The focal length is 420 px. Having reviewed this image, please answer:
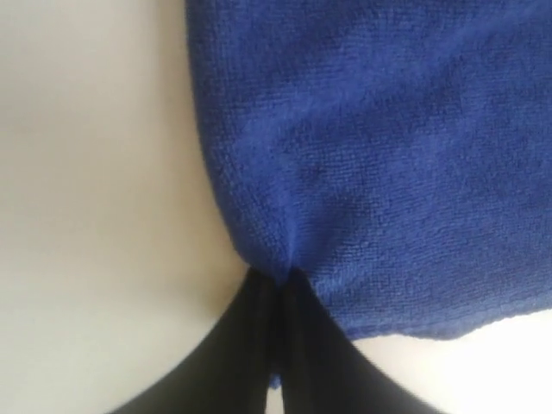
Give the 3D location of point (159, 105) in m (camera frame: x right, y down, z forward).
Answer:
(-0.030, -0.022, 0.111)

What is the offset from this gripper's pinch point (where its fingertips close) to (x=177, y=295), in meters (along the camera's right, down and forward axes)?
(-0.028, -0.001, 0.003)

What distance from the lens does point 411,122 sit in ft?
0.389

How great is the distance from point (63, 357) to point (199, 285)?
4.1cm

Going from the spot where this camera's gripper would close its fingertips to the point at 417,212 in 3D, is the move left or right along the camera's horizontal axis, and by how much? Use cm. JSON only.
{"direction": "right", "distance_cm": 4.2}

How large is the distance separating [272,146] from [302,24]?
31 mm

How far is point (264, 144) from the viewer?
0.110 meters

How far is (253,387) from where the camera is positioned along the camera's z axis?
0.216 ft

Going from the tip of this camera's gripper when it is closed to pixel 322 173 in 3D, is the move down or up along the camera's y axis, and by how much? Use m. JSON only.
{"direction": "up", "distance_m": 0.036}

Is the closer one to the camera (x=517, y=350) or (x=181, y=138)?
(x=181, y=138)

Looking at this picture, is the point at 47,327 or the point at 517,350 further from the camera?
the point at 517,350

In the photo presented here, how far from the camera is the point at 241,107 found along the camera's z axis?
10.6 cm

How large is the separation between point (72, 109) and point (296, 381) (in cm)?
8.2

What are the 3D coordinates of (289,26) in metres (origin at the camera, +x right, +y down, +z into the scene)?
(0.004, -0.041, 0.106)

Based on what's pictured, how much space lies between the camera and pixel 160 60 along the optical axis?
109 millimetres

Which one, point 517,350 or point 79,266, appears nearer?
point 79,266

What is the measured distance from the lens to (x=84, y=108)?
0.107 metres

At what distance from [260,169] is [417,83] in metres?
0.050

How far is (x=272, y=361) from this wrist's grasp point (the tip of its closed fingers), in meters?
0.017

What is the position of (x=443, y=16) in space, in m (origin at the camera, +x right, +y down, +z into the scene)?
(0.044, -0.045, 0.112)

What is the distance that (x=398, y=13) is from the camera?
109 millimetres

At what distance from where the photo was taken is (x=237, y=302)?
9.5 centimetres

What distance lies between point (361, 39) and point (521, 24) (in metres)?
0.051

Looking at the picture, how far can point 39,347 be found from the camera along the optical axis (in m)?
0.116

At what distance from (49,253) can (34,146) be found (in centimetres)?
2.8
